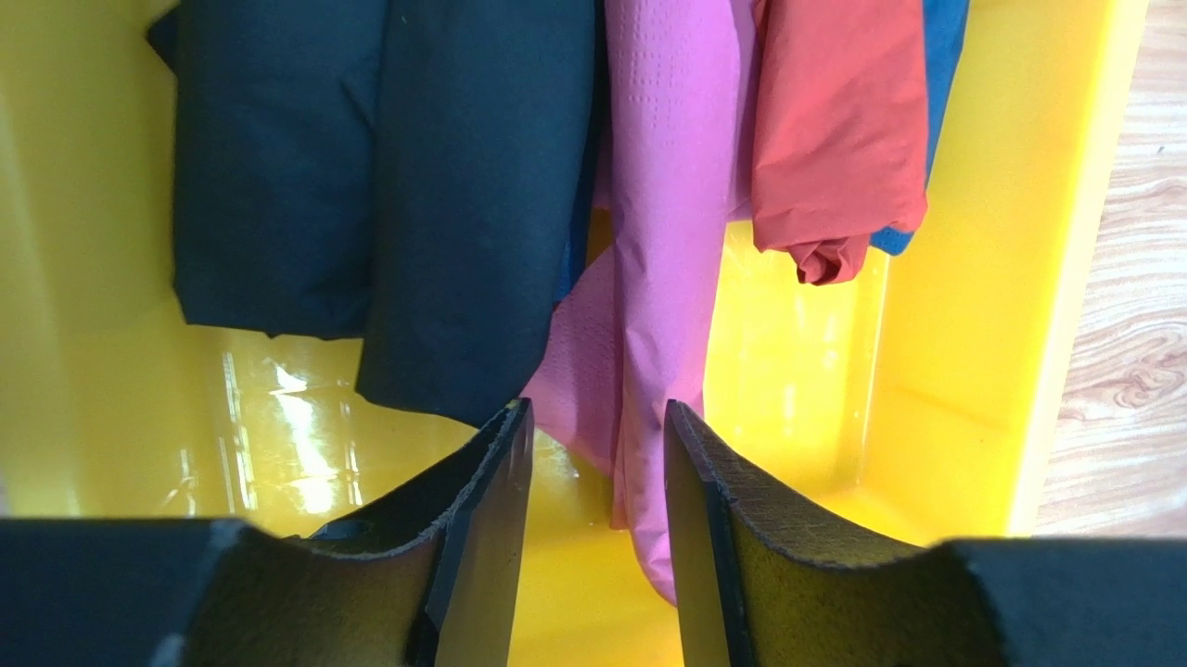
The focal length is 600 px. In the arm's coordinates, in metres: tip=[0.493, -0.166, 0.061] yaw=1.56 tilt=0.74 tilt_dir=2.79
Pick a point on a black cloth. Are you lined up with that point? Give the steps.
Black cloth: at (488, 66)
Where the gripper would land if lowered vertically: (576, 392)
Offset right in the picture ≈ -0.025 m
Offset up in the picture ≈ 0.081 m
Picture right, in the arm's axes = (cos(yaw), sin(yaw)) = (cos(1.56), sin(1.56)) = (0.011, 1.000)
Picture up, in the arm's axes = (-sin(yaw), cos(yaw)) = (-1.000, 0.011)
Move = offset right × picture right + offset up × picture up = -0.025 × (0.011, 1.000) + 0.081 × (-1.000, 0.011) = (-0.081, -0.024) m
Target = tip + move = (0.493, -0.166) + (-0.081, -0.024) = (0.412, -0.190) m
Distance to move = √((-0.081)² + (-0.024)²) = 0.084 m
Lined up (within 0.02 m)? 0.084 ≥ 0.02, so no
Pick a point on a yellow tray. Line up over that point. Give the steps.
Yellow tray: at (884, 387)
Where the gripper would land if lowered vertically: (576, 392)
Offset right in the picture ≈ 0.122 m
Offset up in the picture ≈ -0.012 m
Picture right, in the arm's axes = (cos(yaw), sin(yaw)) = (cos(1.56), sin(1.56)) = (0.011, 1.000)
Picture up, in the arm's axes = (-sin(yaw), cos(yaw)) = (-1.000, 0.011)
Move = offset right × picture right + offset up × picture up = 0.122 × (0.011, 1.000) + (-0.012) × (-1.000, 0.011) = (0.013, 0.122) m
Target = tip + move = (0.493, -0.166) + (0.013, 0.122) = (0.506, -0.044) m
Distance to move = √(0.013² + 0.122²) = 0.123 m
Already lined up (within 0.02 m)? 0.123 ≥ 0.02, so no
